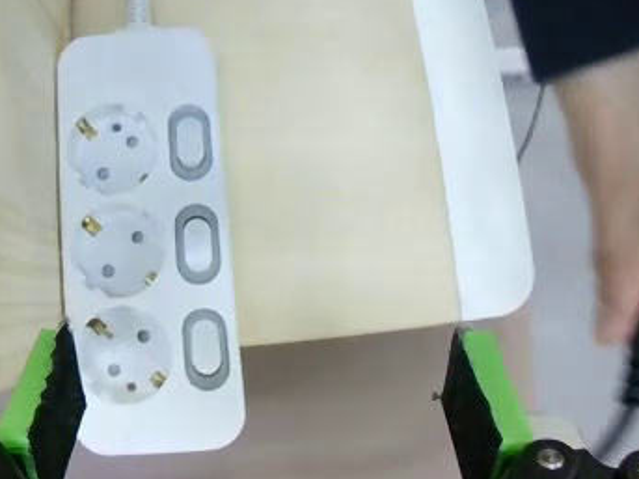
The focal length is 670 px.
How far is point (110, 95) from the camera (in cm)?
28.1
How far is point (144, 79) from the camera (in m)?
0.283
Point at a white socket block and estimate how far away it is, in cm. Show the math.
Position in the image: (146, 224)
Opposite edges: (127, 30), (162, 451)
Apparent size = √((162 - 127)² + (451 - 30)²) = 422 px
Actual size ≈ 17.6 cm
Distance = focal length · actual size / apparent size = 670 · 17.6 / 422 = 27.9 cm
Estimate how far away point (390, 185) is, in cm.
31.2
